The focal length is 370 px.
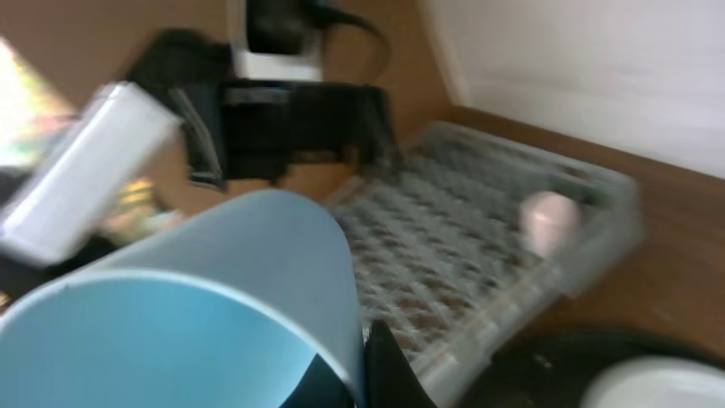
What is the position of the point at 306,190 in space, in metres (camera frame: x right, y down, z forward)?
(-0.136, -0.032, 0.947)

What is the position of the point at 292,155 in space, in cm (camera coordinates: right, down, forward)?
(-5.0, -3.6, 27.7)

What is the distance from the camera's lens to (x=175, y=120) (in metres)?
0.298

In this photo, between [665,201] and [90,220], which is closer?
[90,220]

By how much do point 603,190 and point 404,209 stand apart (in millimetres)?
390

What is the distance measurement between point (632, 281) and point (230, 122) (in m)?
0.563

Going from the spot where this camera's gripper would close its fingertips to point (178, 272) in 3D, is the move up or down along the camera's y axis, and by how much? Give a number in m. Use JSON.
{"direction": "up", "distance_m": 0.024}

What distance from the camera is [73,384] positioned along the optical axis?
79 mm

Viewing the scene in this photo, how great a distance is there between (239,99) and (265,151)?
0.040 meters

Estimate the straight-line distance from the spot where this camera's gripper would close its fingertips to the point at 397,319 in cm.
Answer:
56.9

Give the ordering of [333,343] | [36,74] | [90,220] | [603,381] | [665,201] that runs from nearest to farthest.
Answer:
1. [333,343]
2. [90,220]
3. [603,381]
4. [665,201]
5. [36,74]

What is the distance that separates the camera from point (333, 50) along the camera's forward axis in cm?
88.3

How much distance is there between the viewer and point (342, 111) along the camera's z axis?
271 millimetres

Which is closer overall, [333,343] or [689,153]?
[333,343]

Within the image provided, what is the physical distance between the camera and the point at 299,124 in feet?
0.876

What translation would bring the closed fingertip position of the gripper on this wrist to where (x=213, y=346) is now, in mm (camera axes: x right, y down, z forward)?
(-44, 9, 17)

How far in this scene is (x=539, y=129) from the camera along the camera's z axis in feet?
2.816

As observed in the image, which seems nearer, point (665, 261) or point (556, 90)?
point (665, 261)

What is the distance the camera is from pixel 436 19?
3.172 feet

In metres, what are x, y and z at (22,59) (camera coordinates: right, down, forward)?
(-0.590, -0.252, 0.639)

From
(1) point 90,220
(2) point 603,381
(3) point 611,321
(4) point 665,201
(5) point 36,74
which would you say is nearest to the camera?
(1) point 90,220

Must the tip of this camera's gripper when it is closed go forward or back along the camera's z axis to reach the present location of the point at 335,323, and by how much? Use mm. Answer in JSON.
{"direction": "back", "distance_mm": 22}

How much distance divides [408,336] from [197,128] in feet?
1.621

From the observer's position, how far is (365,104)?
0.848ft

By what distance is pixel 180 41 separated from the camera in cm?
28.0

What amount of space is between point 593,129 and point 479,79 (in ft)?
1.097

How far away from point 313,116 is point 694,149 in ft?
2.087
